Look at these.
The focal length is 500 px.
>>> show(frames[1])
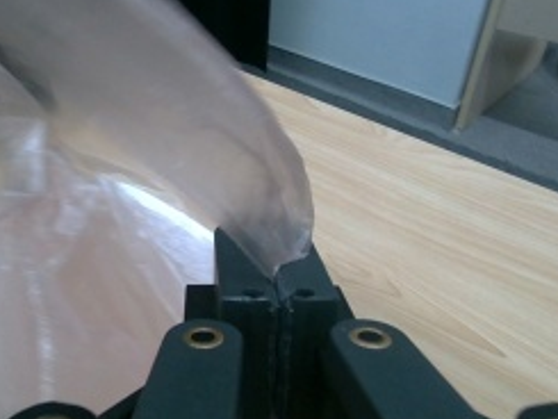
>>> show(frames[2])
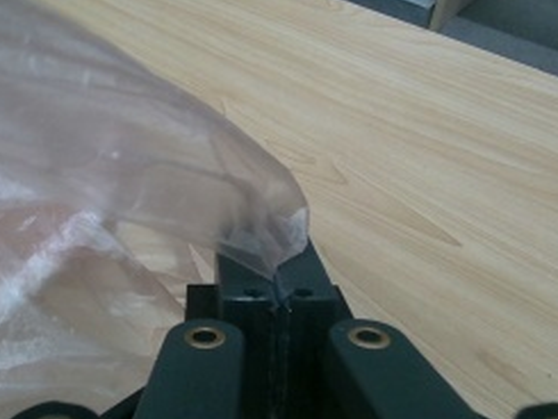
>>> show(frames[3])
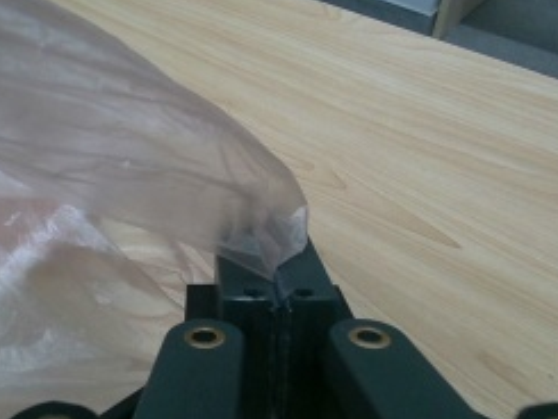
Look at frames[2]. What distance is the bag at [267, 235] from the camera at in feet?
About 0.4 feet.

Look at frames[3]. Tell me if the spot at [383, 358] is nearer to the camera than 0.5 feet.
Yes.

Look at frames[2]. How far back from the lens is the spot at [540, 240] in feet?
I'd estimate 0.9 feet.

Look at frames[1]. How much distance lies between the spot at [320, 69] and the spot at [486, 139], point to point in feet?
Straight line: 1.9 feet.

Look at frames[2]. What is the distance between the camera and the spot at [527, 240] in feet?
The spot at [527, 240] sits about 0.9 feet away.

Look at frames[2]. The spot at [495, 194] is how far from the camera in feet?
Somewhere near 1.0 feet.

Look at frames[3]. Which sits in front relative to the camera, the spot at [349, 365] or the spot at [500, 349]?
That's the spot at [349, 365].

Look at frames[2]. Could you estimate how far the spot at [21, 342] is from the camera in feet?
Maybe 0.6 feet.

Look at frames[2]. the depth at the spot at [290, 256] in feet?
Roughly 0.3 feet from the viewpoint.

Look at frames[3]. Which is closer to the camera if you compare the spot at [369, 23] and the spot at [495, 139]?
The closer one is the spot at [495, 139].

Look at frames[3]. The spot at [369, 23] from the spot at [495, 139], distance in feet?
0.5 feet or so.

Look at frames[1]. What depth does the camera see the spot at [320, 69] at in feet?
5.8 feet or so.

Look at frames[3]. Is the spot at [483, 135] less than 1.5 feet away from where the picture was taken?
Yes.

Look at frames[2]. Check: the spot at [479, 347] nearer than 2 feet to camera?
Yes.

